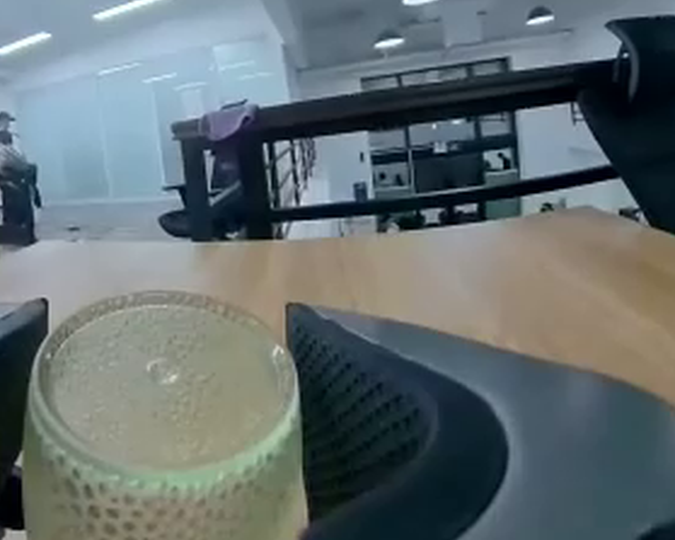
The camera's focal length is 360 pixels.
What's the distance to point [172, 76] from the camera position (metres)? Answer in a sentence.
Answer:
The range from the camera to point [172, 76] is 4.474 metres.
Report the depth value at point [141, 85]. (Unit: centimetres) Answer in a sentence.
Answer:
Along the camera's viewing axis, point [141, 85] is 445.3 centimetres out.
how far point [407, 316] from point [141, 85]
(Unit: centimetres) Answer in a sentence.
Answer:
From point [407, 316] to point [141, 85] it is 565.0 centimetres.
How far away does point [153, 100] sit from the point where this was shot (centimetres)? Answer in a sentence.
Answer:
Point [153, 100] lies at roughly 456.3 centimetres from the camera.
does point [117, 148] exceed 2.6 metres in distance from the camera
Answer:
yes
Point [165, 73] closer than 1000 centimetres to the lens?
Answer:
yes
